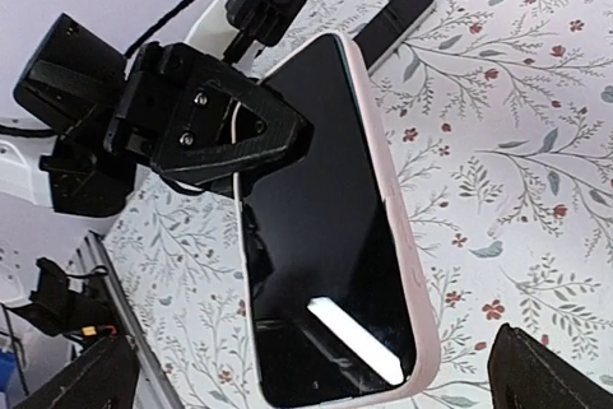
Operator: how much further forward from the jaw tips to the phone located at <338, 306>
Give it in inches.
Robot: 1.4
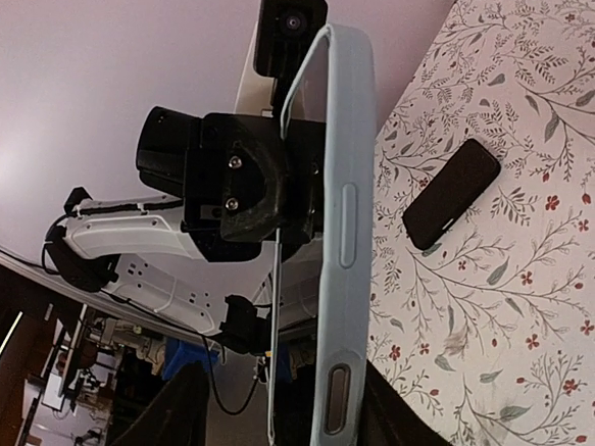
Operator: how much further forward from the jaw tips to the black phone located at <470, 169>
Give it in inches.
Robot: 11.5
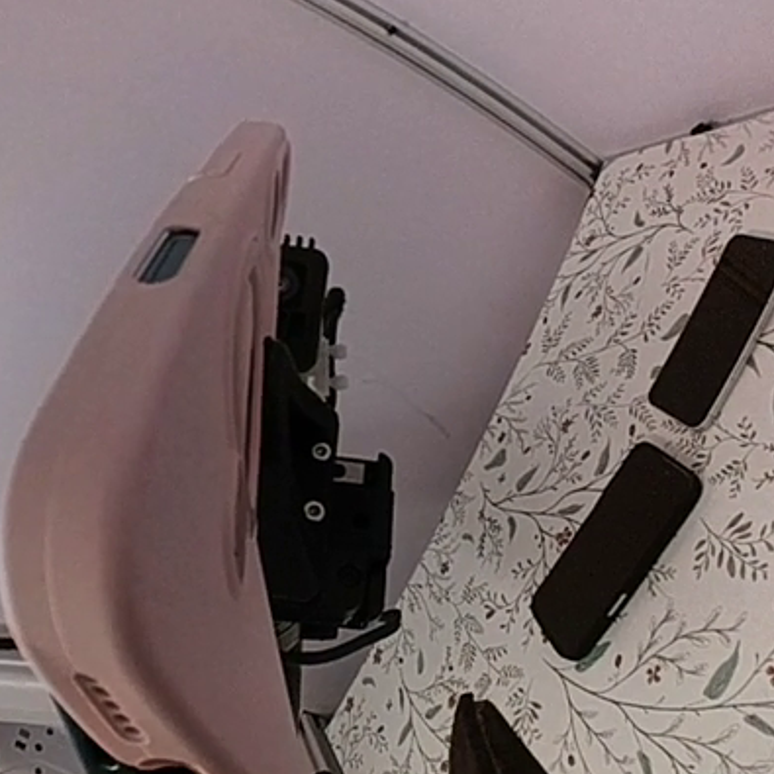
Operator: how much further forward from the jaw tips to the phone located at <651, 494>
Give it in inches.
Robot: 10.8
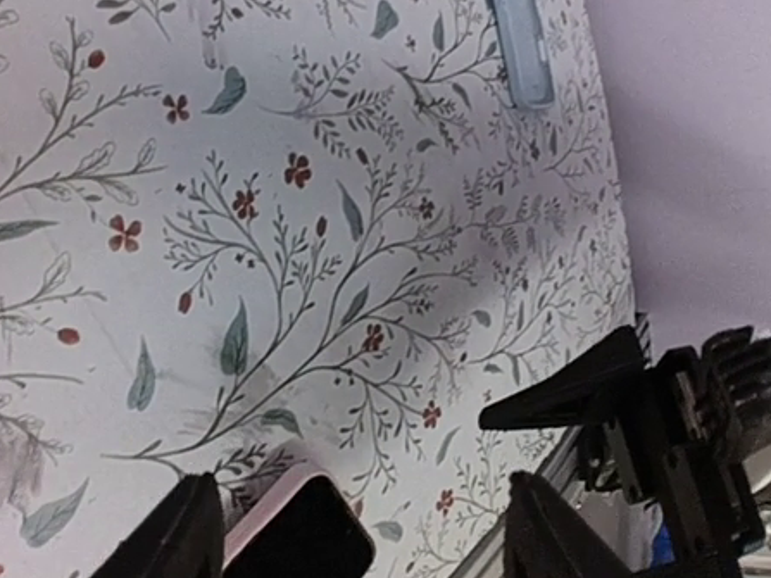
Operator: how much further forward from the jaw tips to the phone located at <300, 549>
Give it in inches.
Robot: 2.9
